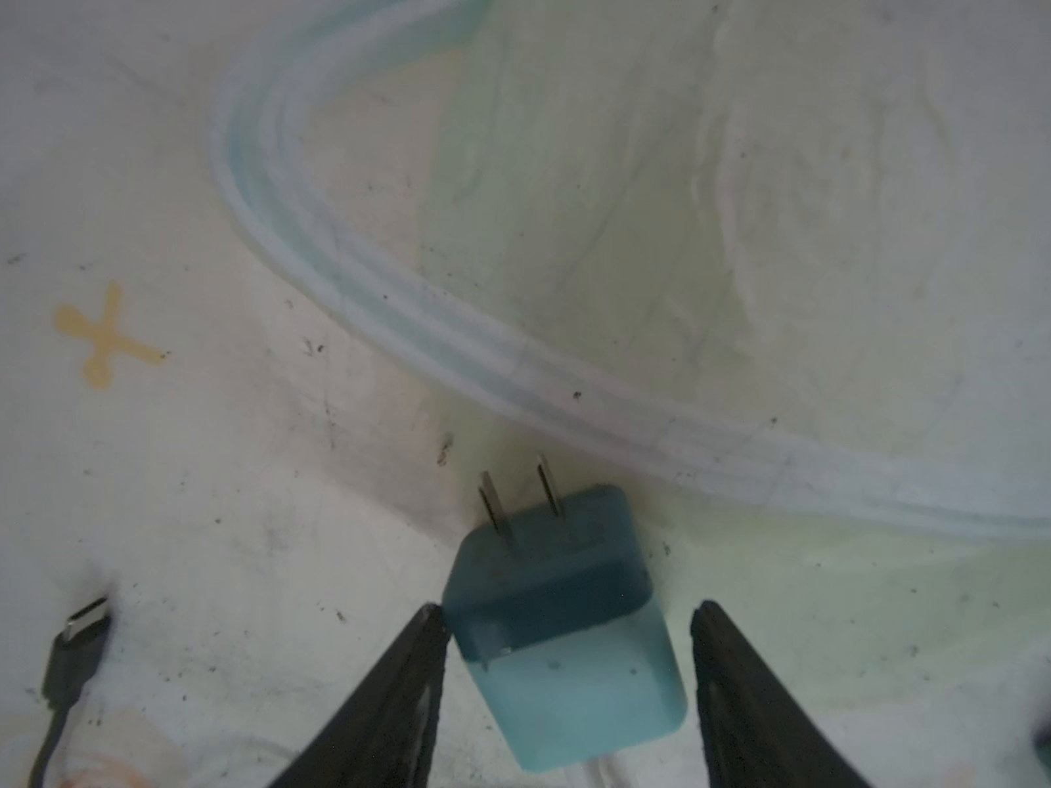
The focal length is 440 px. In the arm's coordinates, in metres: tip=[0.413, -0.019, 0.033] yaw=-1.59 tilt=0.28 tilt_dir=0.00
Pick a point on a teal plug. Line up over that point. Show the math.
Teal plug: pixel (550, 603)
Spot straight below the gripper: (568, 635)
Offset right in the image ≈ -0.003 m
Offset up in the image ≈ 0.013 m
Image right, in the arm's axes = (cos(yaw), sin(yaw)) = (cos(-1.59), sin(-1.59)) = (-0.019, -1.000)
Image up, in the arm's axes = (-sin(yaw), cos(yaw)) = (1.000, -0.019)
Move = offset right × image right + offset up × image up = -0.003 × (-0.019, -1.000) + 0.013 × (1.000, -0.019) = (0.013, 0.003) m
Target = tip + move = (0.413, -0.019) + (0.013, 0.003) = (0.426, -0.016) m
Distance to move = √(0.013² + 0.003²) = 0.013 m
Lined up before moving (within 0.02 m)? 0.013 < 0.02, so yes
